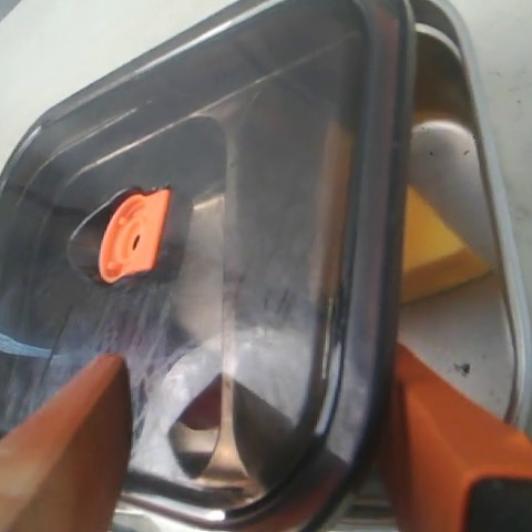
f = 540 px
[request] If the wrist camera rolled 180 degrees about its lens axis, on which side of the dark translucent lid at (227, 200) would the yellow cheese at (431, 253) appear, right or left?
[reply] left
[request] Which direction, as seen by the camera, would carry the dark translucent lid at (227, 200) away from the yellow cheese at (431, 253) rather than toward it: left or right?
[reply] left
